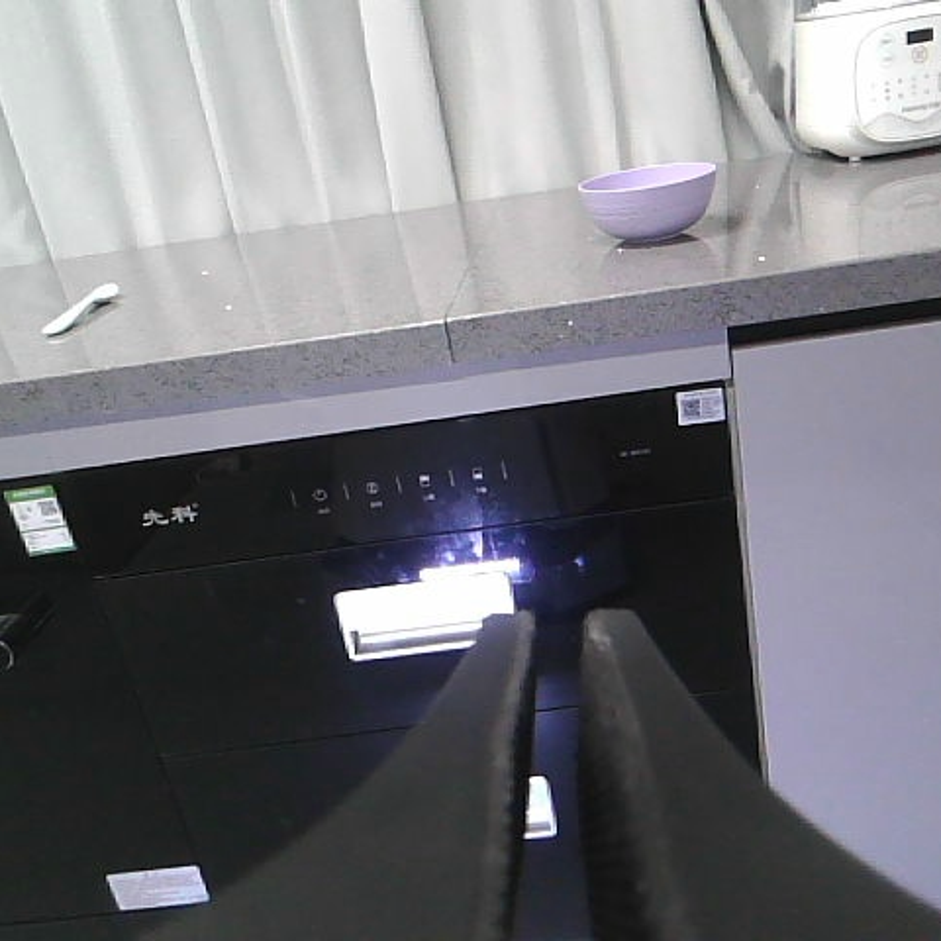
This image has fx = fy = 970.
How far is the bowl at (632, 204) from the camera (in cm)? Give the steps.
Real size ≈ 11.2 cm
Endpoints: (589, 210), (710, 196)
Size in pixels = √((710 - 589)² + (210 - 196)²) = 122 px
Depth = focal length × real size / size in pixels = 970 × 11.2 / 122 = 89.0 cm
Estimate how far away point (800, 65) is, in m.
1.21
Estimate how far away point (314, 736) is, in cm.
96.0
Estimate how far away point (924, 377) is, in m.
0.80
